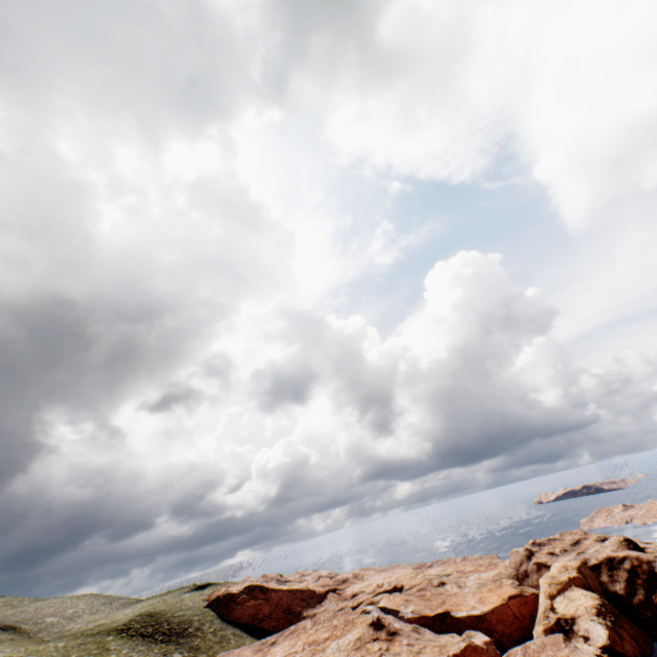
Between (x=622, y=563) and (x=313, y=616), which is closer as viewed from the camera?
(x=622, y=563)

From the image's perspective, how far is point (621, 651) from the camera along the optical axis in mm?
42594

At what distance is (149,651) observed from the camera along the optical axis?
180 ft

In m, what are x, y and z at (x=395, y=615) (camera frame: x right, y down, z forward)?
(11.49, 49.05, 56.16)

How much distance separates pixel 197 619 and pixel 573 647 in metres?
62.5

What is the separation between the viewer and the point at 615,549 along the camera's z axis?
58.8 m

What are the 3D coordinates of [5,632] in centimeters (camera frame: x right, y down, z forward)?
(-6603, 6225, 6719)

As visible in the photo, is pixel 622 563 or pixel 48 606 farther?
pixel 48 606

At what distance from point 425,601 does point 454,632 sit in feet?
30.2

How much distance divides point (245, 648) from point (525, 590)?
47689mm

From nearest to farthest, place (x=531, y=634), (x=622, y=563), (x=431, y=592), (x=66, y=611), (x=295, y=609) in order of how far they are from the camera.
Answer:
(x=531, y=634), (x=622, y=563), (x=431, y=592), (x=295, y=609), (x=66, y=611)

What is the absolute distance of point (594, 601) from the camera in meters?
48.0

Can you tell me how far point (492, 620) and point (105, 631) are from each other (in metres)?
69.3

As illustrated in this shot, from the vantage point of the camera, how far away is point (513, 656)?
42.5 m

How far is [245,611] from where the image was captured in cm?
6819

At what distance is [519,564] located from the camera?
69250 mm

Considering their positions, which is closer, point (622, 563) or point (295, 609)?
point (622, 563)

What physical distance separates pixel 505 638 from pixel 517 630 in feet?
7.80

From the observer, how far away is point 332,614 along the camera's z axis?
193 feet

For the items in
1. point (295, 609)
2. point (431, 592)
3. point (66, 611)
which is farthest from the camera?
point (66, 611)

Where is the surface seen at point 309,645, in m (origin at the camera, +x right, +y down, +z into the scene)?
(-3.01, 50.13, 52.00)

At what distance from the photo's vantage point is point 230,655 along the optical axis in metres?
52.8

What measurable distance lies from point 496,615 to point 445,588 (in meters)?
15.2
